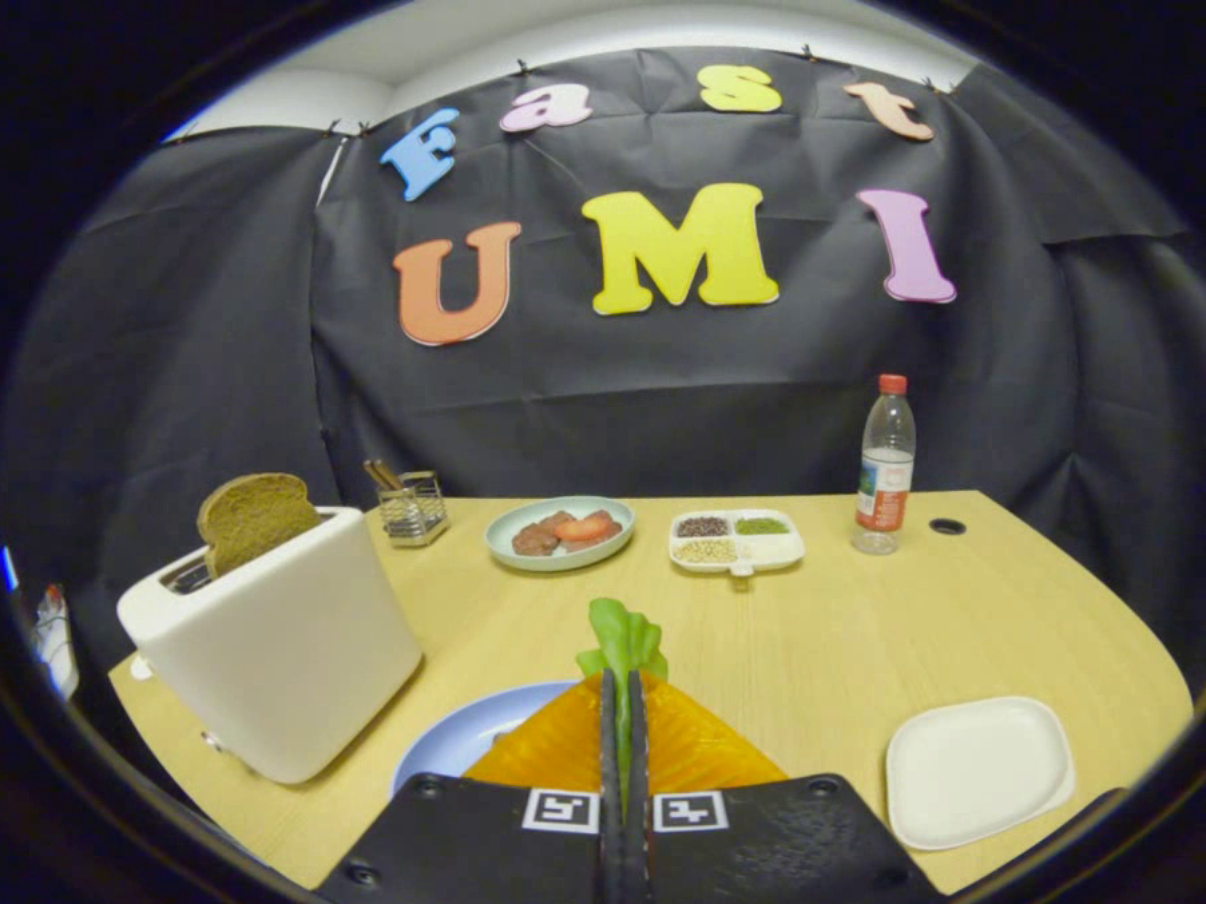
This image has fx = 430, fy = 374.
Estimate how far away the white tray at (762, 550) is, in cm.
53.3
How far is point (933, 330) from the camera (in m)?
0.665
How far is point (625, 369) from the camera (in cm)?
79.9
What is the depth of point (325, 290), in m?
0.762
